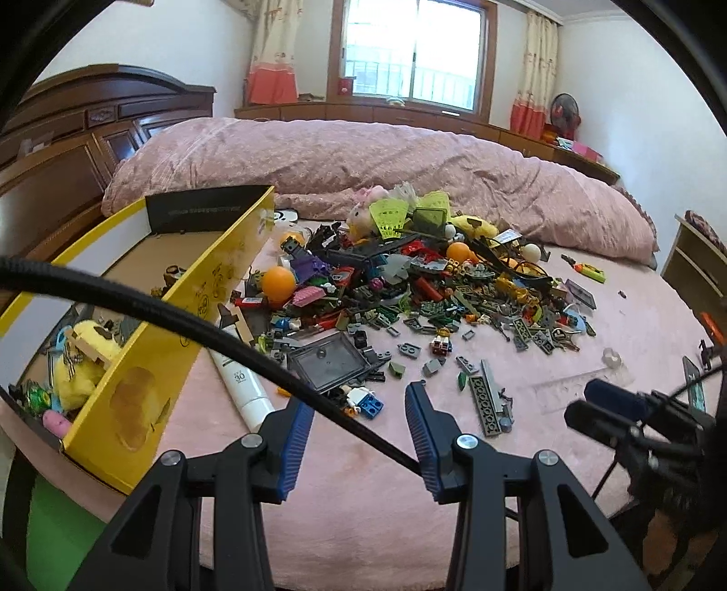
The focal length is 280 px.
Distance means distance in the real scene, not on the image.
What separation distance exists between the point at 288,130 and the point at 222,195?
36.0cm

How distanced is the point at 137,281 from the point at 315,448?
0.391 m

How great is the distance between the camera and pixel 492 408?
0.223m

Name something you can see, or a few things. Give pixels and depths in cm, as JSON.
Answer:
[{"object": "yellow box", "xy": [136, 387], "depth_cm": 15.1}]

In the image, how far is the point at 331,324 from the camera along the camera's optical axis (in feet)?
0.987

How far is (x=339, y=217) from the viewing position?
1.768 feet

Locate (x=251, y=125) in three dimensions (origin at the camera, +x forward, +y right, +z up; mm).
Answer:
(703, -347, 607)

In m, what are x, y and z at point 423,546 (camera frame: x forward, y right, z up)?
(0.139, 0.045, -0.160)

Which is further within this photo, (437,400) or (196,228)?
(196,228)

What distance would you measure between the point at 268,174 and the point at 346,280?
0.403 m

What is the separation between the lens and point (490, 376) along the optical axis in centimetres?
25.0

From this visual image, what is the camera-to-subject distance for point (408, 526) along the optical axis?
0.151 meters

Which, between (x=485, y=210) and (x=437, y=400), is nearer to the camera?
(x=437, y=400)

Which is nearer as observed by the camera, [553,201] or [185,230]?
[185,230]

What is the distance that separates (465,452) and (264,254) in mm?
429

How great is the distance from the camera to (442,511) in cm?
15.8

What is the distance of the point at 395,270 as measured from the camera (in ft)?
1.089

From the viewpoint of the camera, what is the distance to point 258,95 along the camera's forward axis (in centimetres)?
171.3
